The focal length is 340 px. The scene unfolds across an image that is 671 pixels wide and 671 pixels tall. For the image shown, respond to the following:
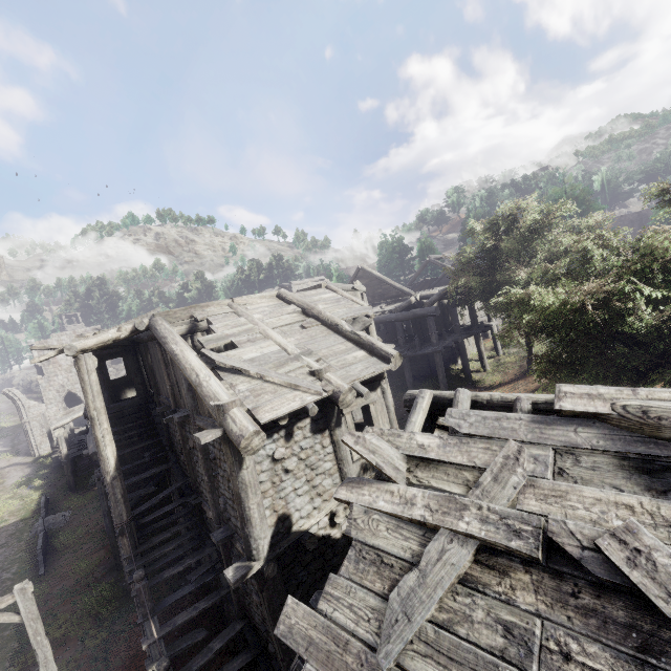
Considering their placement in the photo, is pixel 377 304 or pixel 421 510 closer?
pixel 421 510

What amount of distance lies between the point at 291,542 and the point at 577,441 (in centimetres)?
631

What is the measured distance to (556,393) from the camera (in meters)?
3.97

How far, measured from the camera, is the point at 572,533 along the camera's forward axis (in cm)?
296

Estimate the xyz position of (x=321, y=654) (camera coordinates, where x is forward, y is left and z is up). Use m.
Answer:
(3.38, 0.14, -3.22)

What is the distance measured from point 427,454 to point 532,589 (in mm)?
1680

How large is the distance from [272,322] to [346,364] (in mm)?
3300

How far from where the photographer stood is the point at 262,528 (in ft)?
23.4

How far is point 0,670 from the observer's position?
11.8 m

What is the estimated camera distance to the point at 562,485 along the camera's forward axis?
11.0 ft

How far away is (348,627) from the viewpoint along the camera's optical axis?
3418mm

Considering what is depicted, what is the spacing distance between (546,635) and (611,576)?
70 centimetres

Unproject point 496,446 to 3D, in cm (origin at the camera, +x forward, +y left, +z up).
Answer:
(400, -192, -132)

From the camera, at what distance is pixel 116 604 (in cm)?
1366

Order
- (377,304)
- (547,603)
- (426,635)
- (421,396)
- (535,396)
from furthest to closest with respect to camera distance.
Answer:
1. (377,304)
2. (421,396)
3. (535,396)
4. (426,635)
5. (547,603)

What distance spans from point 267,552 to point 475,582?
5.35 metres

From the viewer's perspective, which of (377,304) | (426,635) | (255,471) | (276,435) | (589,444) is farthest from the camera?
(377,304)

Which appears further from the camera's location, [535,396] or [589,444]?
[535,396]

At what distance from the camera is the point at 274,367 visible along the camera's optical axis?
28.9 ft

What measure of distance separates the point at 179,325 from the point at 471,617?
15.3 m

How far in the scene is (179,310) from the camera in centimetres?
1116

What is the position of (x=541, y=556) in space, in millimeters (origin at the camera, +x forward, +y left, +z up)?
(3008, -1847, -1979)

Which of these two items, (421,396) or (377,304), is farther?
(377,304)
